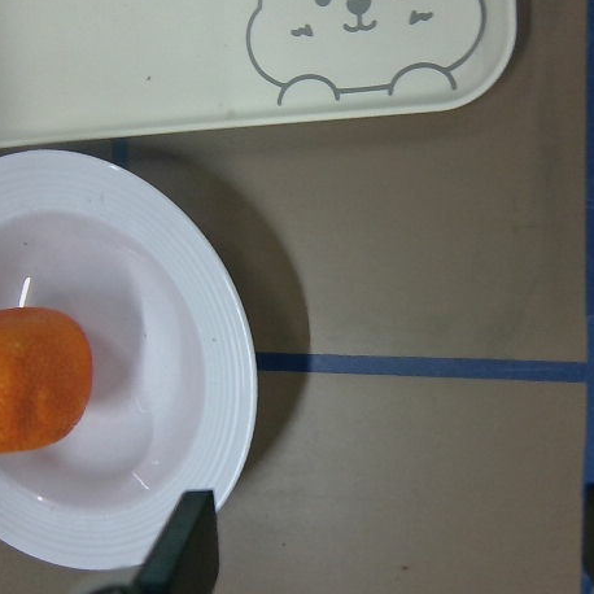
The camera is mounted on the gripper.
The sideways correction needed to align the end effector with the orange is 16.9 cm left.
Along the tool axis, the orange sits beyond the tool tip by 12.1 cm.
